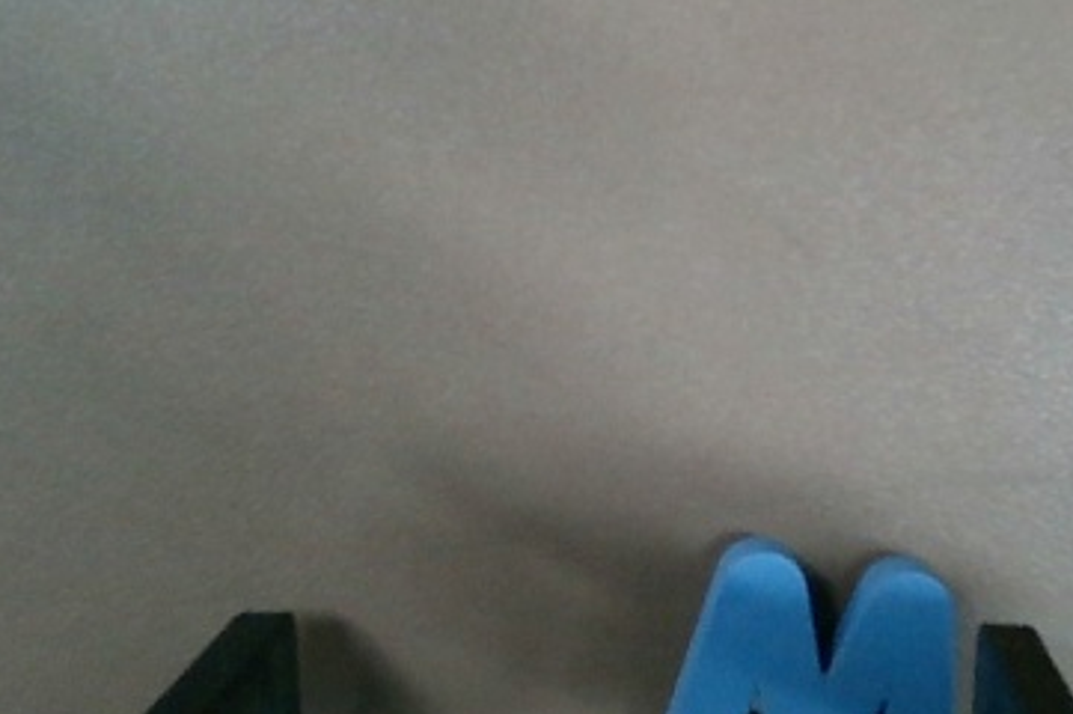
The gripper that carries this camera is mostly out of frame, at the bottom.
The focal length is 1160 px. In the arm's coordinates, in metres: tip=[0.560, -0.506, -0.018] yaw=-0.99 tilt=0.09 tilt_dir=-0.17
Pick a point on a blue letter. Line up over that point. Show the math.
Blue letter: at (818, 673)
Going straight down, the gripper lands at: (638, 680)
Offset right in the image ≈ 0.023 m
Offset up in the image ≈ 0.008 m
Image right, in the arm's axes = (cos(yaw), sin(yaw)) = (cos(-0.99), sin(-0.99)) = (0.549, -0.836)
Image up, in the arm's axes = (-sin(yaw), cos(yaw)) = (0.836, 0.549)
Move = offset right * image right + offset up * image up = 0.023 * (0.549, -0.836) + 0.008 * (0.836, 0.549) = (0.019, -0.015) m
Target = tip + move = (0.560, -0.506) + (0.019, -0.015) = (0.579, -0.521) m
Length of the move = sqrt(0.019^2 + (-0.015)^2) = 0.024 m
Already lined up (within 0.02 m)? 0.024 >= 0.02, so no
